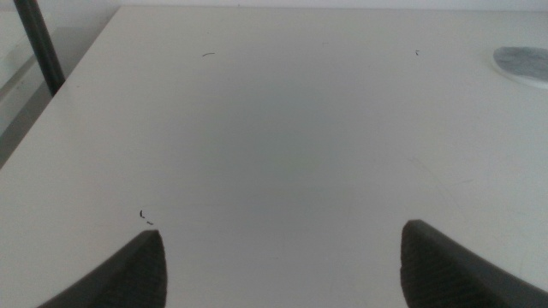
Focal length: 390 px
end effector to the dark post located at x=38, y=47 axial: 11.5 in
the dark post located at x=38, y=47 left-right relation to gripper: left
the dark post located at x=38, y=47 up/down from approach axis (gripper frame): up: 1.1 in
